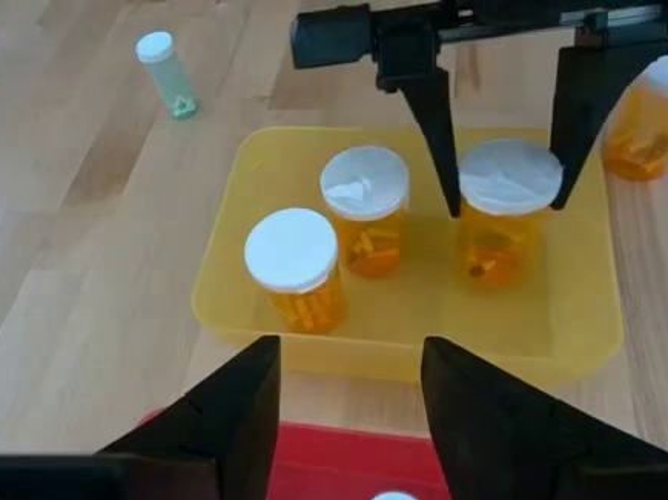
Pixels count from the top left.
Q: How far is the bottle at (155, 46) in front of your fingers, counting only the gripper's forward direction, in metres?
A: approximately 0.290 m
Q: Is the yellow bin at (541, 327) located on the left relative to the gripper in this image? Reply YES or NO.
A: NO
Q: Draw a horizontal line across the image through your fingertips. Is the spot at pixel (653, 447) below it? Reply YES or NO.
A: YES
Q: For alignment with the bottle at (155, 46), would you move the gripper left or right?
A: left
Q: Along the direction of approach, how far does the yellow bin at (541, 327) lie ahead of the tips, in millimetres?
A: approximately 149 mm
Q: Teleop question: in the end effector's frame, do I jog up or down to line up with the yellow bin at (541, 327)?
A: down
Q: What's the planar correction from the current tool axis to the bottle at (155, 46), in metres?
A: 0.118 m to the left, 0.093 m up
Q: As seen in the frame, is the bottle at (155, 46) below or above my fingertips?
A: above
